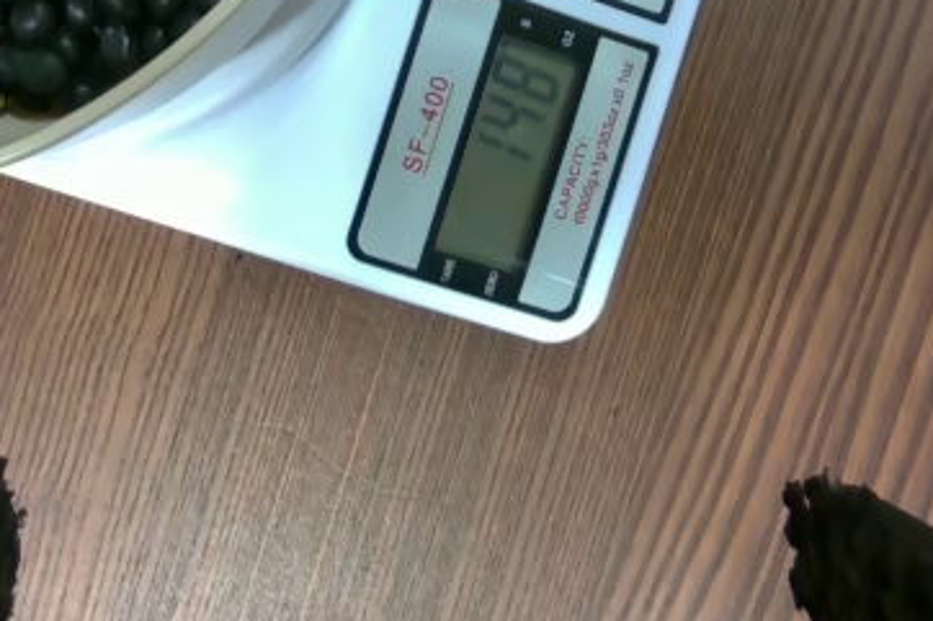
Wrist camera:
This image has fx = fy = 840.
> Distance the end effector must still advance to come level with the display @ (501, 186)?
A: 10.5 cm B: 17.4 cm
A
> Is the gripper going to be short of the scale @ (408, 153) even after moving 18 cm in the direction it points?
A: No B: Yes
A
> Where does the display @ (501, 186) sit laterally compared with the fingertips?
1.8 cm to the right.
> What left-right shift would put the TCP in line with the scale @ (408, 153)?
0.3 cm to the left.
